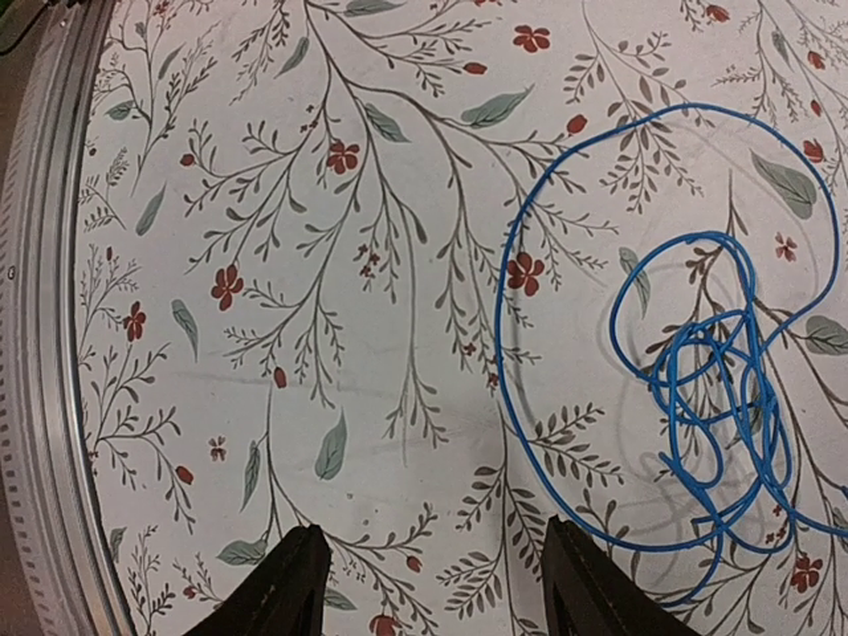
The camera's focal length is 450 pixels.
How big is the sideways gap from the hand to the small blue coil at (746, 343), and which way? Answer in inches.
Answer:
right by 4.3 inches
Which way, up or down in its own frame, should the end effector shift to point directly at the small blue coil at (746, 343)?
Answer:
up
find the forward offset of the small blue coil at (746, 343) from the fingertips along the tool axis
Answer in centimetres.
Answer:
5.0 centimetres
